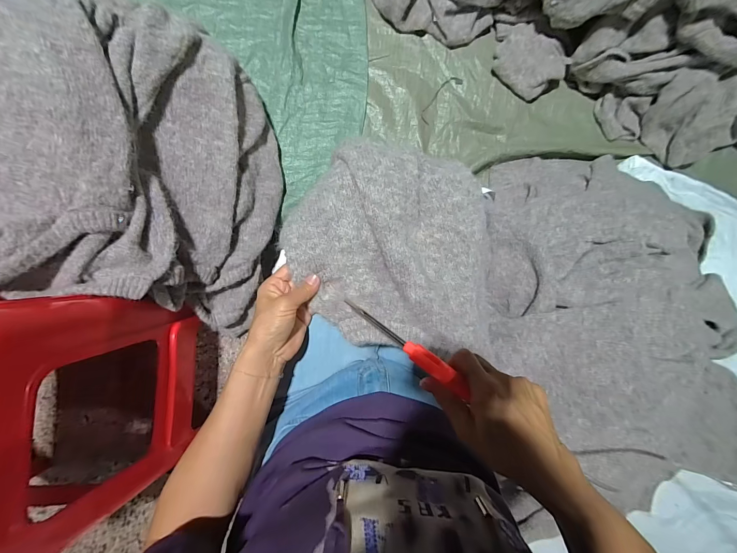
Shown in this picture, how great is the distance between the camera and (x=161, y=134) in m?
0.578

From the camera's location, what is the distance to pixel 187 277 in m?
0.593

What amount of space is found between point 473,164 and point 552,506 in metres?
0.737

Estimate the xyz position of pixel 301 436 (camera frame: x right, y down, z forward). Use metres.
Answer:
(-0.074, 0.178, 0.350)

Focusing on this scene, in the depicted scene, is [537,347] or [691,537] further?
[691,537]

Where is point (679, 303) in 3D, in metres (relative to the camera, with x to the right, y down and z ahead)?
(0.585, 0.050, 0.592)

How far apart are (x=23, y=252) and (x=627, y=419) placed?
0.995 m

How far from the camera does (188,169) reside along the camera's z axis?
608 millimetres

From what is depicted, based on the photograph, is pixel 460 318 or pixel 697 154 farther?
pixel 697 154

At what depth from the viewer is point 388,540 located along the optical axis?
0.225m

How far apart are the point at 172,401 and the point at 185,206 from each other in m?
0.368

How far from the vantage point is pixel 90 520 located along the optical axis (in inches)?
16.74

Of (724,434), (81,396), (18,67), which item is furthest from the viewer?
(724,434)

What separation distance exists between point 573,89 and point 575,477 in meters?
1.030

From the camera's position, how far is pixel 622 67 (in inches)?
31.45

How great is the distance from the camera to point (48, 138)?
0.447m

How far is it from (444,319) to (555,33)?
2.849 feet

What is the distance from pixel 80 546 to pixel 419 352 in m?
0.928

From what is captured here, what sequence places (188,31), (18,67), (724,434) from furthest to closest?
1. (724,434)
2. (188,31)
3. (18,67)

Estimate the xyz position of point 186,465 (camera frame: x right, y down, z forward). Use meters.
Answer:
(-0.184, 0.191, 0.319)

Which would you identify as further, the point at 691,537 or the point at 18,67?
the point at 691,537

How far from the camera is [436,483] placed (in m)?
0.281

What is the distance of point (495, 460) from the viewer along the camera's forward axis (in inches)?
10.85
